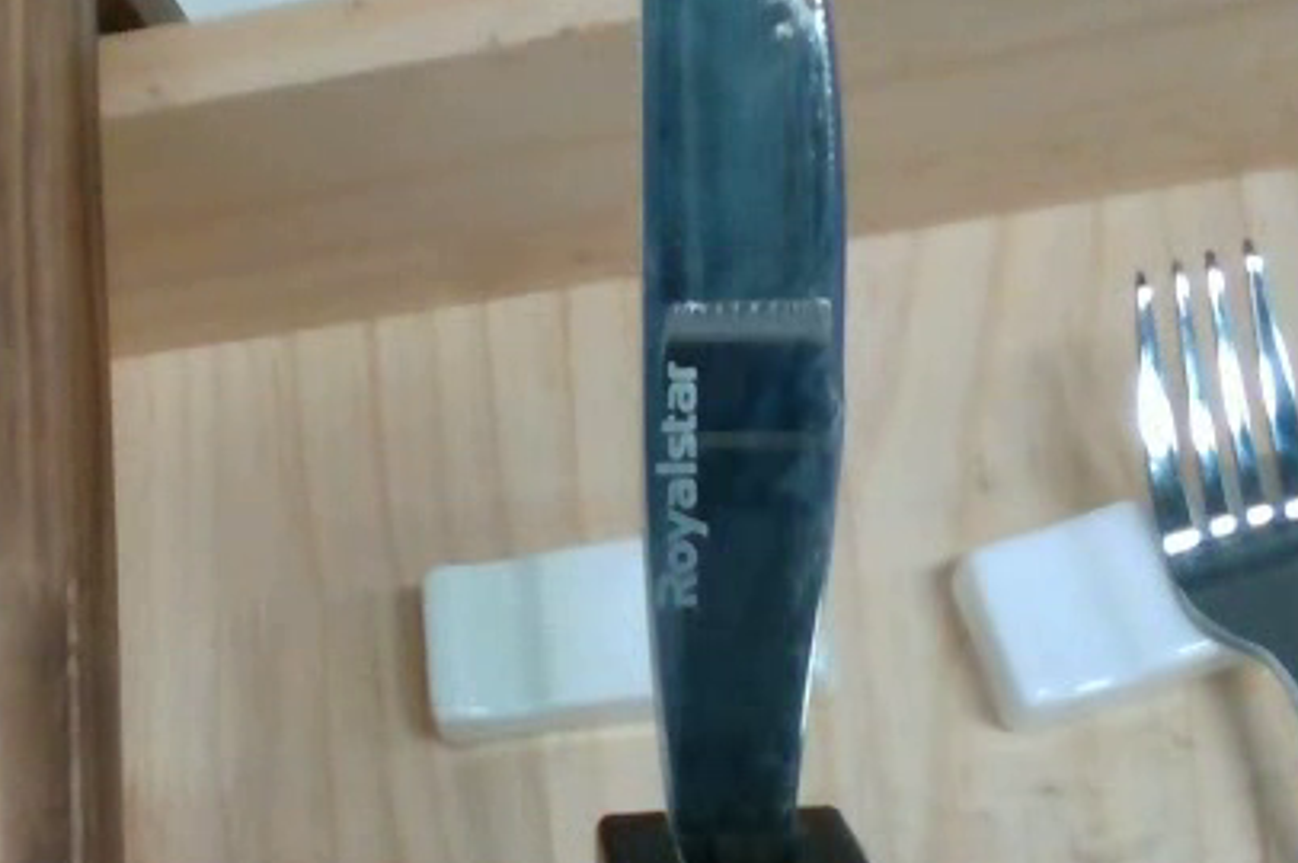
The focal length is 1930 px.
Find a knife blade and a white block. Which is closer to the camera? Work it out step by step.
Knife blade: at (740, 68), depth ≈ 16.3 cm
White block: at (1075, 618), depth ≈ 33.2 cm
Compare the depths: 16.3 < 33.2
Closer: knife blade
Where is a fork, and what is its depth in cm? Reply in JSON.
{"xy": [1251, 560], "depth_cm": 32.2}
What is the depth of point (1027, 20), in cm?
30.9
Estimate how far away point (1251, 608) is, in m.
0.322
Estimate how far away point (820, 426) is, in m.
0.175
